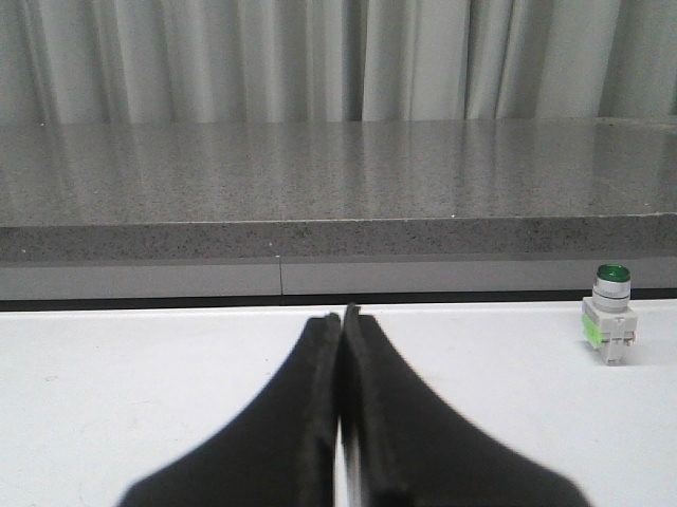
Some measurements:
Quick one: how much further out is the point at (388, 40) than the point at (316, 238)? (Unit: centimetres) 56 centimetres
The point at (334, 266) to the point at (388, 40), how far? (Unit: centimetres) 70 centimetres
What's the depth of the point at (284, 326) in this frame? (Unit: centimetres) 51 centimetres
